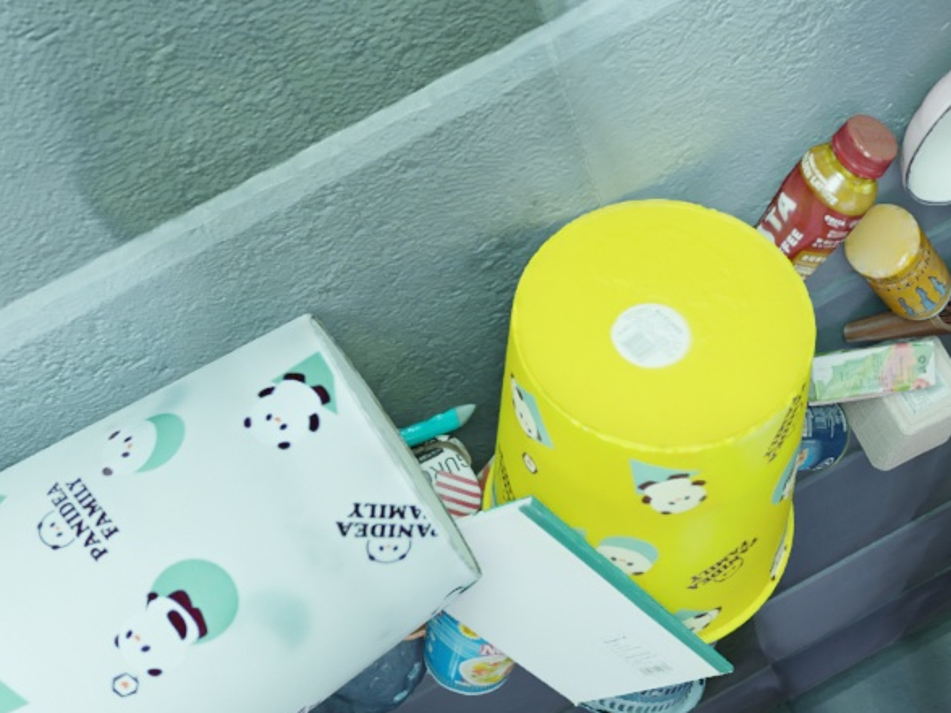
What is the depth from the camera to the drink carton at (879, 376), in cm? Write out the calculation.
Edge pixels: (810, 382), (933, 361)
Physical size parallel to the image plane: about 11.1 cm
Size in pixels = sqrt((933 - 810)^2 + (382 - 361)^2) = 125 px
Focal length: about 1480 px
Depth = focal length * physical size / size in pixels = 1480 * 11.1 / 125 = 131.4 cm
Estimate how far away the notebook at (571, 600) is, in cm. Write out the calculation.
Edge pixels: (461, 518), (670, 685)
Physical size parallel to the image plane: about 17.8 cm
Size in pixels = sqrt((670 - 461)^2 + (685 - 518)^2) = 268 px
Depth = focal length * physical size / size in pixels = 1480 * 17.8 / 268 = 98.3 cm
